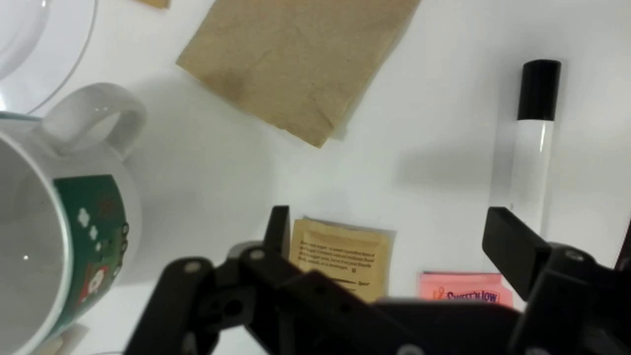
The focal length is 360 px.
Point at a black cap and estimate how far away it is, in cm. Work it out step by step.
Pixel: (542, 69)
Edges: (536, 119), (542, 59)
Apparent size = sqrt((542 - 536)^2 + (119 - 59)^2) = 60 px
True size ≈ 3.6 cm
Depth = focal length * true size / apparent size = 360 * 3.6 / 60 = 21.6 cm
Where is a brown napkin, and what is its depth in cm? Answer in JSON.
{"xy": [286, 54], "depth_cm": 22.5}
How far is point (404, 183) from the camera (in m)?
0.24
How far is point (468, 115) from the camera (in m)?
0.23
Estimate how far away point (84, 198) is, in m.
0.16
